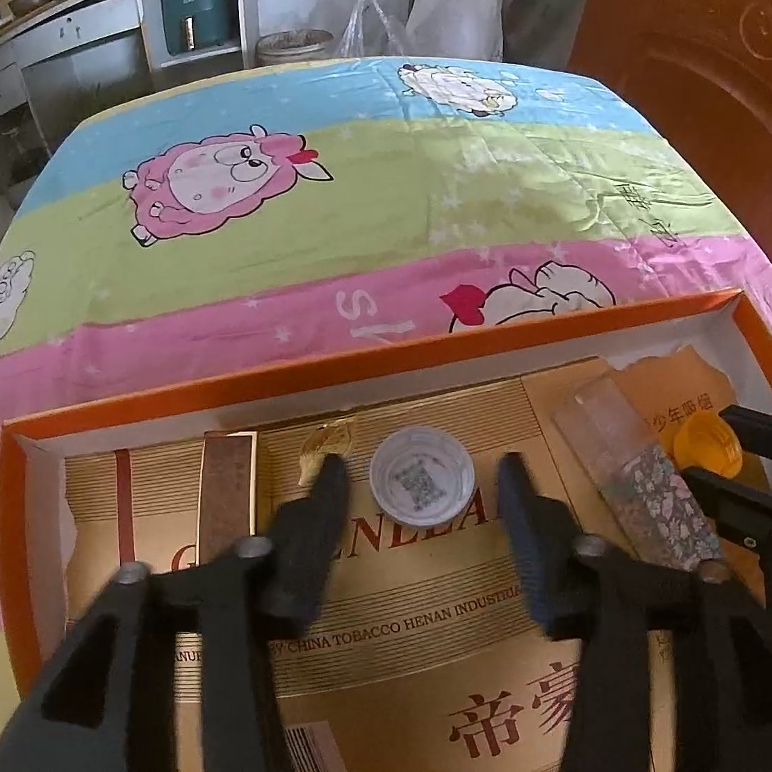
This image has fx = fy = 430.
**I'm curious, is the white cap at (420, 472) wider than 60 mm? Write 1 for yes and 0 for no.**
0

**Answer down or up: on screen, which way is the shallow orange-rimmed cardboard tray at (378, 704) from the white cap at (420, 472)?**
down

